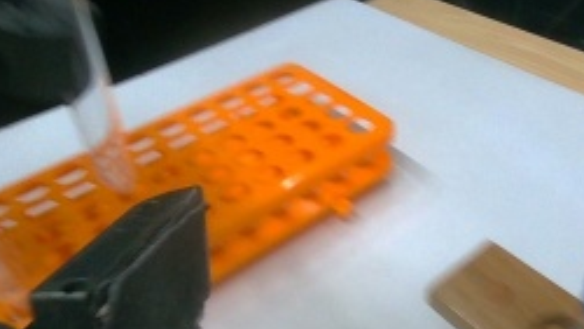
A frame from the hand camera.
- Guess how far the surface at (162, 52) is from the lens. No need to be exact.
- 1157mm
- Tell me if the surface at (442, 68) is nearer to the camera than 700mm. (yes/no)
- yes
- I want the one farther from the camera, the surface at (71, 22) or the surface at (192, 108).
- the surface at (192, 108)
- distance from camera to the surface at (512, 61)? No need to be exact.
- 473mm
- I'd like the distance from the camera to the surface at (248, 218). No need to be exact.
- 281mm
